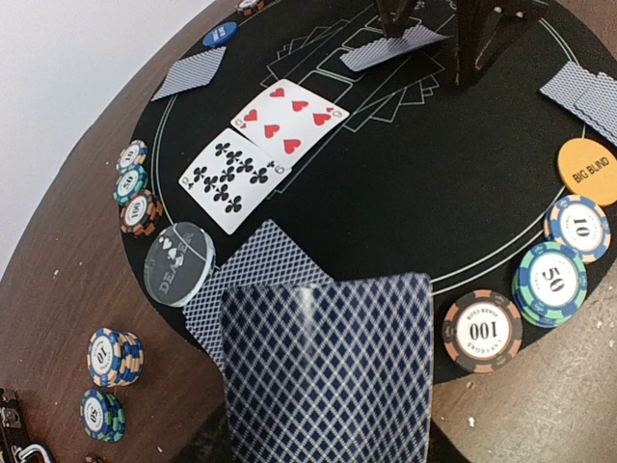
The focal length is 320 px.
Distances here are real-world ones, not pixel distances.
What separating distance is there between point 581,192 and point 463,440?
15.2cm

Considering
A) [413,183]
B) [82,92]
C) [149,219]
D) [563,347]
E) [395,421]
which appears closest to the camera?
[395,421]

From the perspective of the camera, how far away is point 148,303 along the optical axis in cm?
21.8

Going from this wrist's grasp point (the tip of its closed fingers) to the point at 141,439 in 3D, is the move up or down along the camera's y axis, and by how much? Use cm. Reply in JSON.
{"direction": "down", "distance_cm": 8.9}

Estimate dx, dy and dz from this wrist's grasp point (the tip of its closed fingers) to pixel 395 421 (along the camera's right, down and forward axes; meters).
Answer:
(0.015, -0.015, -0.034)

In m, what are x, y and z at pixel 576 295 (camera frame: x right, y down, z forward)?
(0.128, 0.027, 0.124)

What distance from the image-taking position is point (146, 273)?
0.707 feet

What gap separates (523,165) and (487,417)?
5.65 inches

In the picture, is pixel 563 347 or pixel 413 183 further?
pixel 413 183

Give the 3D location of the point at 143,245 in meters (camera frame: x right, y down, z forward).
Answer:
(-0.141, 0.004, 0.238)

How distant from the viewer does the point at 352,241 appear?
0.603 ft

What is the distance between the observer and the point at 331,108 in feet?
0.74

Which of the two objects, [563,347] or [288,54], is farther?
[288,54]

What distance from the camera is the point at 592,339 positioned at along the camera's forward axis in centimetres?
12.2

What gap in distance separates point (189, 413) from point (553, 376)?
0.695ft

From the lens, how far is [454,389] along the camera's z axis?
0.14 m

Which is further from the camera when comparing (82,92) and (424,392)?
(82,92)

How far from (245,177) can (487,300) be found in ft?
0.57

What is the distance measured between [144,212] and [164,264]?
52 millimetres

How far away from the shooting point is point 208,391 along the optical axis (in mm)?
179

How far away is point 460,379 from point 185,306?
0.557ft

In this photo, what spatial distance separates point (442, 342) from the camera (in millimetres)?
147

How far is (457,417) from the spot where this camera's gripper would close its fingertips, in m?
0.09

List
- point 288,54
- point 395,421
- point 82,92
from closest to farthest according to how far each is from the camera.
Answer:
point 395,421 → point 288,54 → point 82,92

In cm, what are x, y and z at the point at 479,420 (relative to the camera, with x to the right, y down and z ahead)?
(8.0, 8.8, 13.0)

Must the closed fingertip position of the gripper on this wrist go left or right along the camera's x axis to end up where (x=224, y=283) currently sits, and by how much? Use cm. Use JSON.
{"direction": "left", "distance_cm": 5.9}

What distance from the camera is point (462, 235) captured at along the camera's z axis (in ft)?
0.54
